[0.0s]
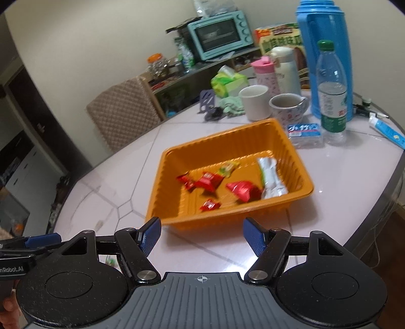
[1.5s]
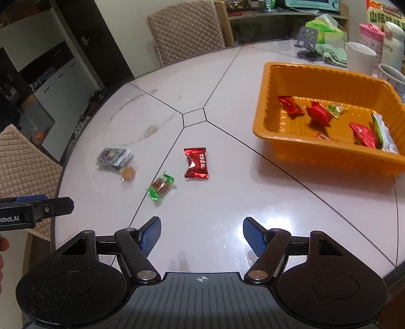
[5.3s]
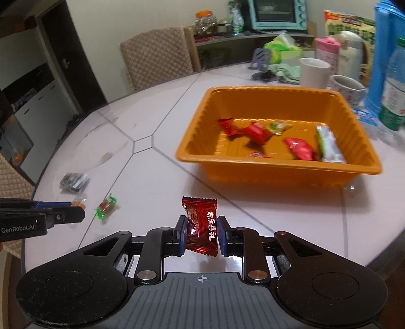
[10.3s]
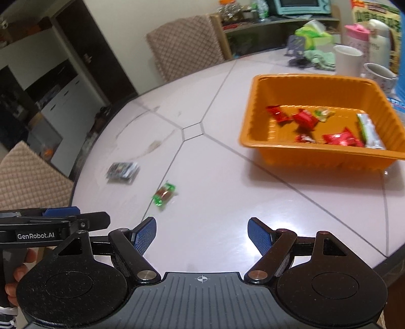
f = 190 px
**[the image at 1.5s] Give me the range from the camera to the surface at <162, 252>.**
around 23 cm

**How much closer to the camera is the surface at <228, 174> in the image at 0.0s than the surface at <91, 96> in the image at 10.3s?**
216 cm

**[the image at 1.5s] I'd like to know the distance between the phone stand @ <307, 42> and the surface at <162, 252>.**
around 60 cm

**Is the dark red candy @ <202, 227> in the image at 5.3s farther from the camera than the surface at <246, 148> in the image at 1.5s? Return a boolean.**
false

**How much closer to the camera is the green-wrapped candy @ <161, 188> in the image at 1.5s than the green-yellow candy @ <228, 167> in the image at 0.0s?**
14 cm

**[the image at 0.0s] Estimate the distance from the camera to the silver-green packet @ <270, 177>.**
around 33 cm

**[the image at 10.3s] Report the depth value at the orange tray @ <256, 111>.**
around 29 cm

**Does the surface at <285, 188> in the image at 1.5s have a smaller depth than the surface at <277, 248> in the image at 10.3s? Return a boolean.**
false

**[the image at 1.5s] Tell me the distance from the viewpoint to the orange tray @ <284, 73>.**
around 30 cm

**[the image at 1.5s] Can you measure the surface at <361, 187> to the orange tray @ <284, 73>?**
around 24 cm

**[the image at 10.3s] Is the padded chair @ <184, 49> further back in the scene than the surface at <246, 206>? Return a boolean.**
true

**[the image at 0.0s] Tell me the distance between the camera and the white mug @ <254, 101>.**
around 46 cm

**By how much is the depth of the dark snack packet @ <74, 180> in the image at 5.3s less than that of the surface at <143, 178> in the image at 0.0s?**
20 cm

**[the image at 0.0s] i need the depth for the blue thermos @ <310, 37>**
around 26 cm

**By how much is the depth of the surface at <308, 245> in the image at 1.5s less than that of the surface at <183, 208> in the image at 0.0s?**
31 cm

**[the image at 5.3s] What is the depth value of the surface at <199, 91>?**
around 52 cm

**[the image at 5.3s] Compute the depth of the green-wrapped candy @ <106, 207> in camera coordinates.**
around 27 cm

